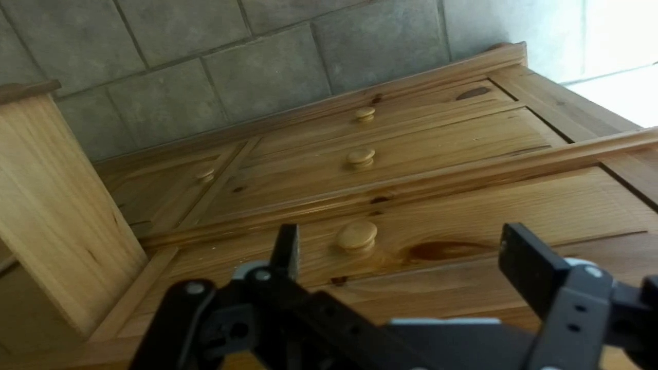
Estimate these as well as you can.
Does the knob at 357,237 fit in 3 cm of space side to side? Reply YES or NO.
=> NO
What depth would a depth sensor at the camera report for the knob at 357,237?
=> The depth is 38.9 cm.
